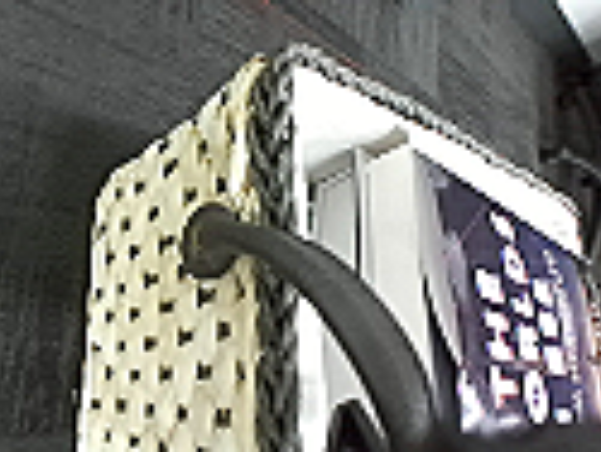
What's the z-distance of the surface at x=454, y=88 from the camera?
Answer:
106 centimetres
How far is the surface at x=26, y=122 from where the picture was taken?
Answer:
40 centimetres
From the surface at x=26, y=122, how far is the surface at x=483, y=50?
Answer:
118 centimetres
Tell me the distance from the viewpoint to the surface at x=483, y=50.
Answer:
122 centimetres
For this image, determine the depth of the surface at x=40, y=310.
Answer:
39 centimetres
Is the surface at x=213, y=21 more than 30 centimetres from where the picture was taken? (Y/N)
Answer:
Y
